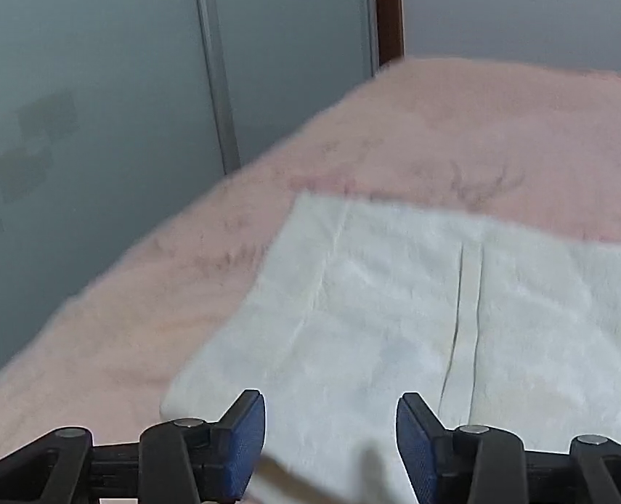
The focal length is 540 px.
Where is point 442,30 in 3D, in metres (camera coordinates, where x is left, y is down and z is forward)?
(-0.392, -0.677, 1.520)

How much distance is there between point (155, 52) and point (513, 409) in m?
0.740

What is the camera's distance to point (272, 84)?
1.070m

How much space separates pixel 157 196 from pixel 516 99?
544 millimetres

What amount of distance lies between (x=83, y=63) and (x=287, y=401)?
1.969ft

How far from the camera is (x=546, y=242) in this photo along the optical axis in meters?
0.308

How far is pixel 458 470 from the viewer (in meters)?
0.090

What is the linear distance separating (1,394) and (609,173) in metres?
0.466

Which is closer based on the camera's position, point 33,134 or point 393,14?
point 33,134

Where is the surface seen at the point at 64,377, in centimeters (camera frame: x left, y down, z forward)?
(12.5, 6.2, 25.0)

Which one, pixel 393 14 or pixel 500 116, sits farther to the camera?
pixel 393 14

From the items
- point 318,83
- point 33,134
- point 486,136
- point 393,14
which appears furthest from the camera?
point 393,14

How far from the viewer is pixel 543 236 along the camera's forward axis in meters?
0.314

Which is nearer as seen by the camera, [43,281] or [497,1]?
[43,281]

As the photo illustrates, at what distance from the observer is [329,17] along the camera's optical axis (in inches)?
48.86

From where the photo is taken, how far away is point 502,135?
467mm

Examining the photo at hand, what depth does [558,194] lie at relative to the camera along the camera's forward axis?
1.201ft

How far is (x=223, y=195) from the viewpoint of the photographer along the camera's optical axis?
0.393m

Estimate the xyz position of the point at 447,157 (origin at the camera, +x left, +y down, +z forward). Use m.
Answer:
(-0.110, -0.077, 0.427)

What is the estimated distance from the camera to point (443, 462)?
0.093 metres

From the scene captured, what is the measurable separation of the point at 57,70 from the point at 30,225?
0.196 meters

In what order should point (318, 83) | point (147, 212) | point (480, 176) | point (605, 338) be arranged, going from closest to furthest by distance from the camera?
1. point (605, 338)
2. point (480, 176)
3. point (147, 212)
4. point (318, 83)

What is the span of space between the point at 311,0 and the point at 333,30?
0.448 ft
